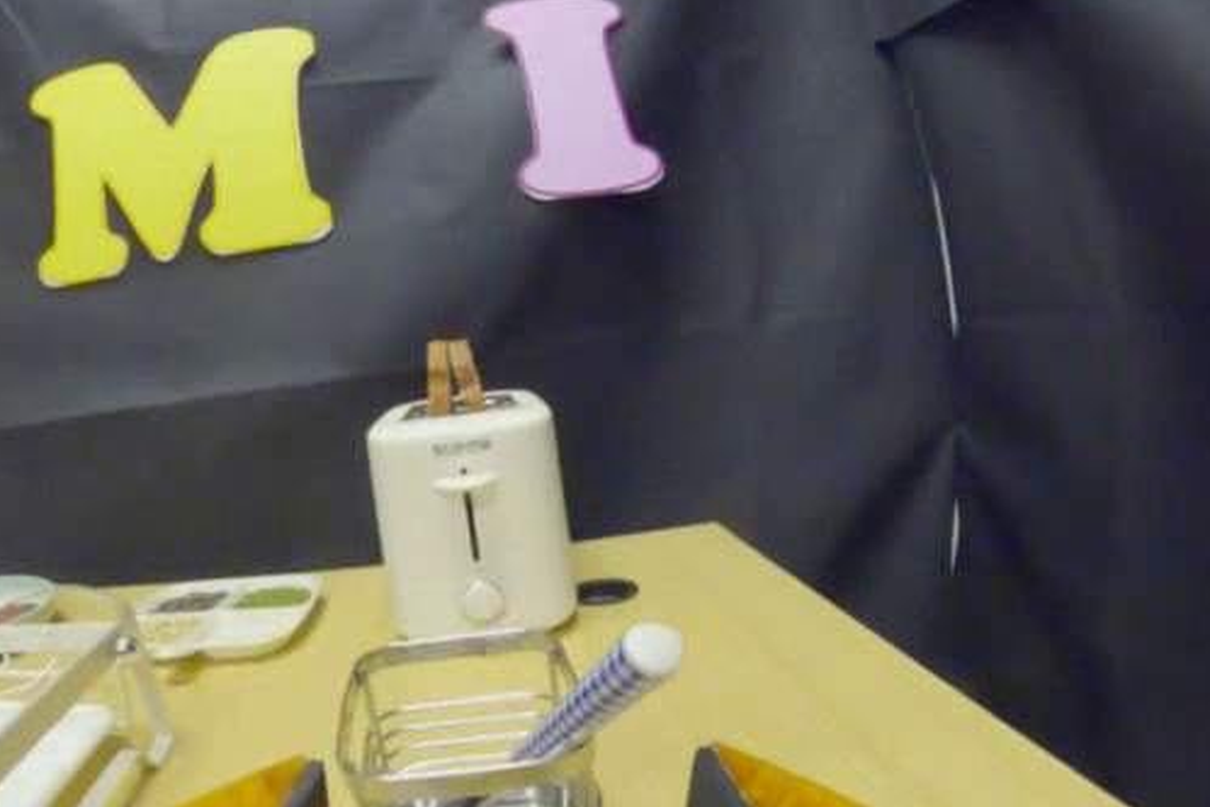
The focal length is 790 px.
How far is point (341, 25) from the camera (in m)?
0.76
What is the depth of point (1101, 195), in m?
0.53
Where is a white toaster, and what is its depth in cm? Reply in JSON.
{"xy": [458, 467], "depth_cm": 47.8}
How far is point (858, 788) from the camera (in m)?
0.28
